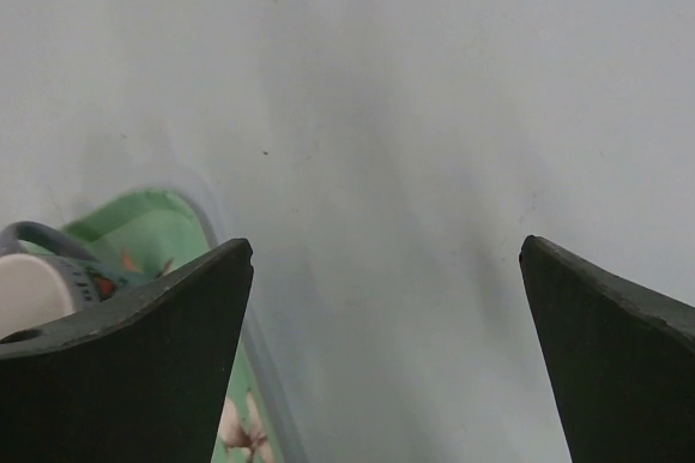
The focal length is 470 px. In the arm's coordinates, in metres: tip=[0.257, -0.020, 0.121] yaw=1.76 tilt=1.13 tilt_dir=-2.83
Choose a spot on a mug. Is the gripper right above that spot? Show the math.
Mug: at (43, 288)
Where the gripper would land: (437, 271)
Gap right in the image ≈ -0.163 m
Gap up in the image ≈ -0.011 m
Image right, in the arm's axes = (cos(yaw), sin(yaw)) = (cos(1.76), sin(1.76)) = (-0.188, 0.982)
Image up, in the arm's axes = (-sin(yaw), cos(yaw)) = (-0.982, -0.188)
Move = gap right × image right + gap up × image up = -0.163 × (-0.188, 0.982) + (-0.011) × (-0.982, -0.188) = (0.041, -0.158) m
New position = tip + move = (0.257, -0.020) + (0.041, -0.158) = (0.298, -0.178) m
Distance to move = √(0.041² + (-0.158)²) = 0.163 m
Lined up (within 0.02 m)? 0.163 ≥ 0.02, so no
